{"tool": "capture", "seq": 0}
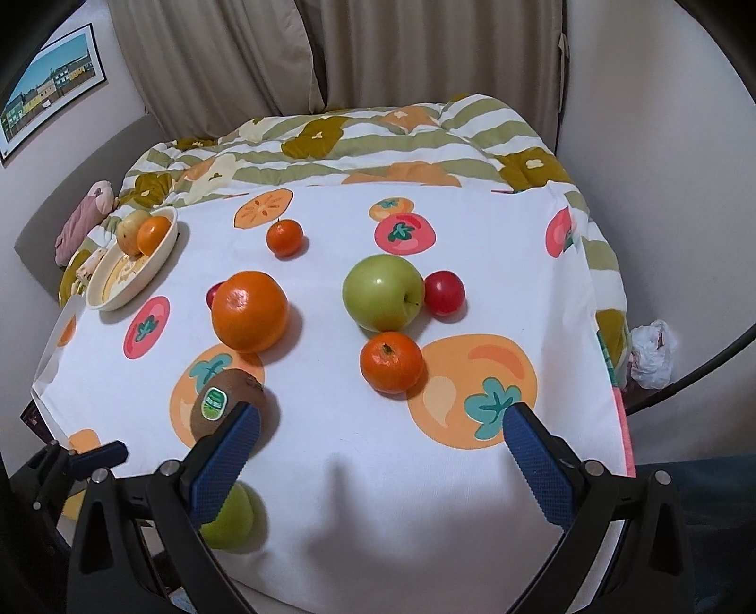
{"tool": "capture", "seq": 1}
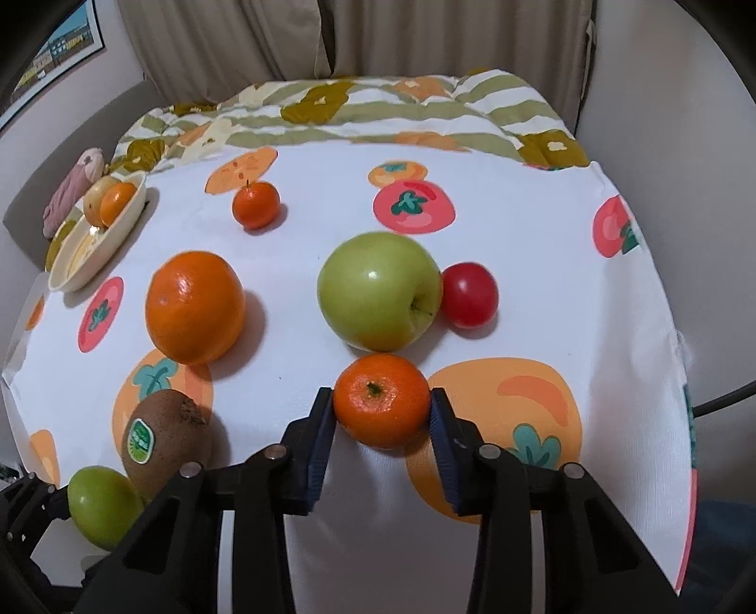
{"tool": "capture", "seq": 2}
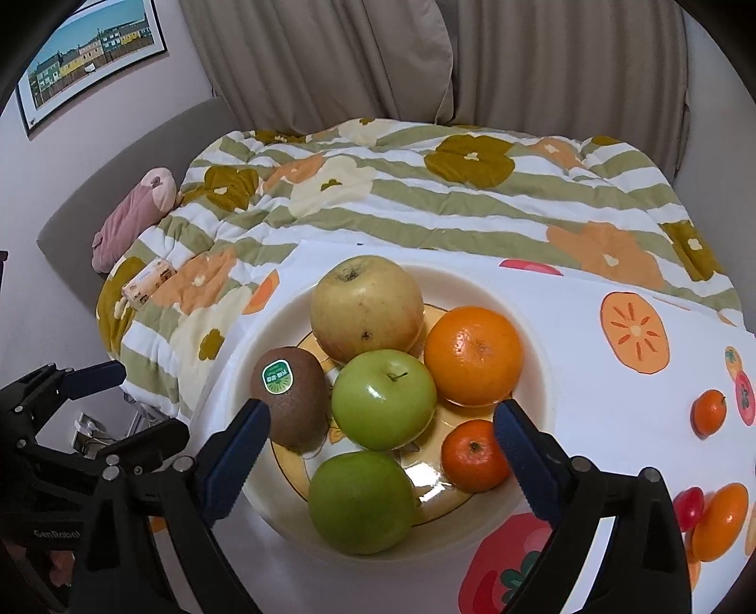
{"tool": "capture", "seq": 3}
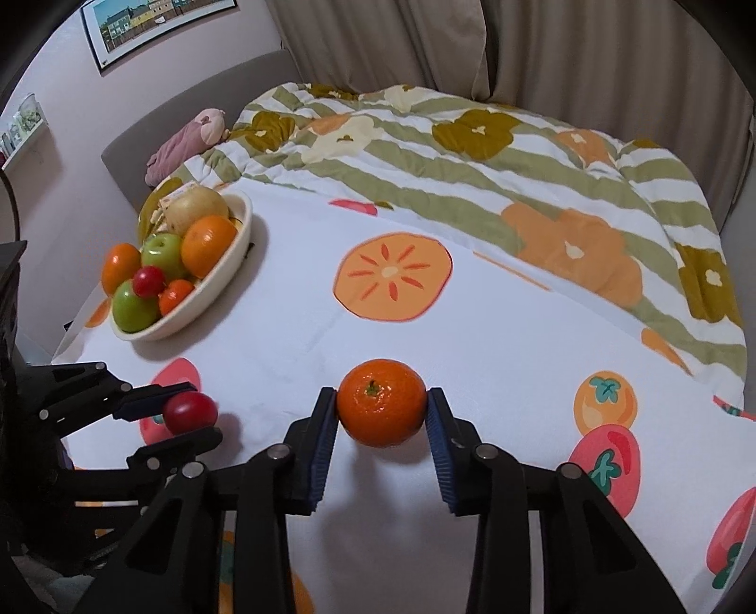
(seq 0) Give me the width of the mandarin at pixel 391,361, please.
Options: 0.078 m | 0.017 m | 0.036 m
0.036 m
